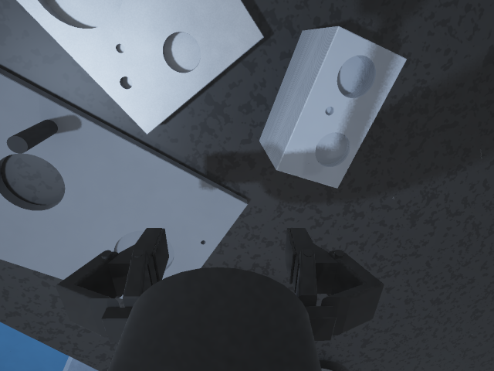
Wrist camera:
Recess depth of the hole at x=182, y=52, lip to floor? 11mm
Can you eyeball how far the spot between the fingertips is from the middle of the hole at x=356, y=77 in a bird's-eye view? 118mm
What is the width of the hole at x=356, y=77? 24mm
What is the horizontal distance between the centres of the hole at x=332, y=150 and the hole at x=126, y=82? 137mm
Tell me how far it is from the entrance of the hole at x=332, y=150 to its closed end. 5mm
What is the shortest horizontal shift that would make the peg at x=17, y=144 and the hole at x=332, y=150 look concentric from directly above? 194mm
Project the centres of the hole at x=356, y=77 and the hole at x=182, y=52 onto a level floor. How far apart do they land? 103mm
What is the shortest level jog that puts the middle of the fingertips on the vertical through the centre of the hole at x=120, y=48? 115mm
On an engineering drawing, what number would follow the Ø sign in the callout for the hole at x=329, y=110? 5mm
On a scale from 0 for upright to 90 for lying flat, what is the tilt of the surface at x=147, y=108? 90 degrees
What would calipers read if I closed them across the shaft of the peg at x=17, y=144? 11mm
